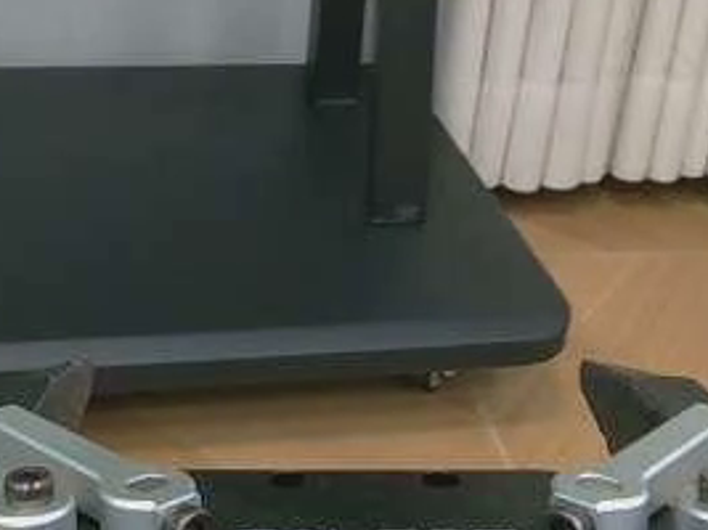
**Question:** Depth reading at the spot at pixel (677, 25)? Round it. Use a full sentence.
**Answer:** The camera's distance to the spot at pixel (677, 25) comes out to 0.89 m.

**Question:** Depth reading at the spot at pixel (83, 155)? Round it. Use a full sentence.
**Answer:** The camera's distance to the spot at pixel (83, 155) comes out to 0.78 m.

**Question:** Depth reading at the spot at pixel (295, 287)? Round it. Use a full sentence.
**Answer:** The camera's distance to the spot at pixel (295, 287) comes out to 0.67 m.

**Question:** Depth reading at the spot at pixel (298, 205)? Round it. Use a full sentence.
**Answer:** The camera's distance to the spot at pixel (298, 205) comes out to 0.75 m.

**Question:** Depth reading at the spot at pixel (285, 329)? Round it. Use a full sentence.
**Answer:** The camera's distance to the spot at pixel (285, 329) comes out to 0.63 m.

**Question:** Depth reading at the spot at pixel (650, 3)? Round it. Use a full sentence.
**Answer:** The camera's distance to the spot at pixel (650, 3) comes out to 0.88 m.

